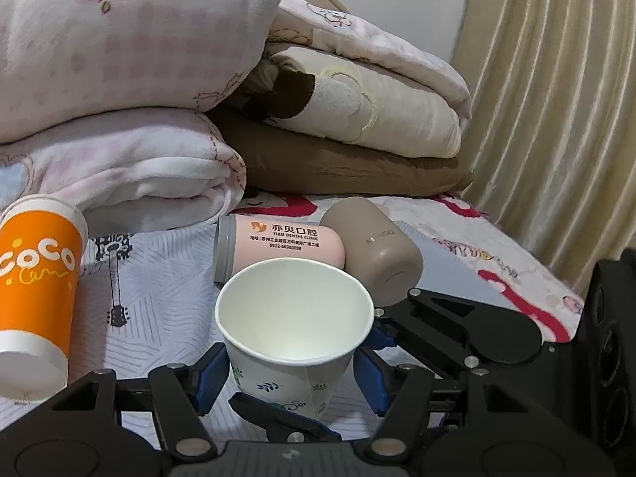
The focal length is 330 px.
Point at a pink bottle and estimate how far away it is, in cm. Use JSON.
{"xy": [279, 247], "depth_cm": 26.7}
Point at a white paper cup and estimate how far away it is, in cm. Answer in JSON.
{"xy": [291, 327], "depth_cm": 16.3}
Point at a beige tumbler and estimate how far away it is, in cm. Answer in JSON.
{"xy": [373, 252], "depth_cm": 28.1}
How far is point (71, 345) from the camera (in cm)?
19.3
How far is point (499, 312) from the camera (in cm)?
15.2
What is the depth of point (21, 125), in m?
0.214
